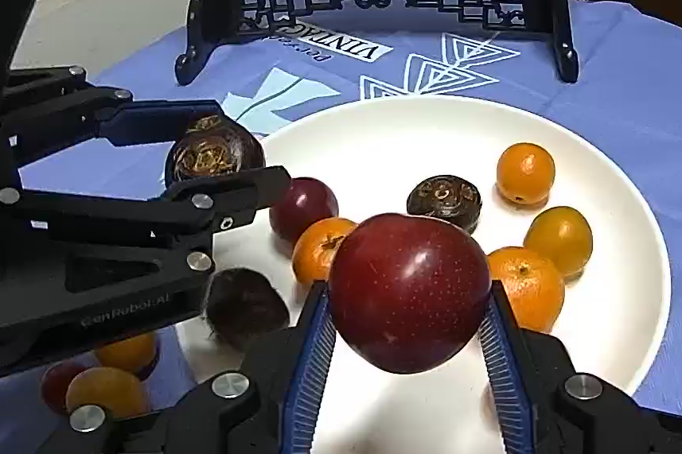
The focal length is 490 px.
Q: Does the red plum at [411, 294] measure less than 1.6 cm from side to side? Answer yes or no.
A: no
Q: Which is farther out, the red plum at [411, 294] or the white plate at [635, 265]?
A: the white plate
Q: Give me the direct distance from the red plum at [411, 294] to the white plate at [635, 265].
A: approx. 7.1 in
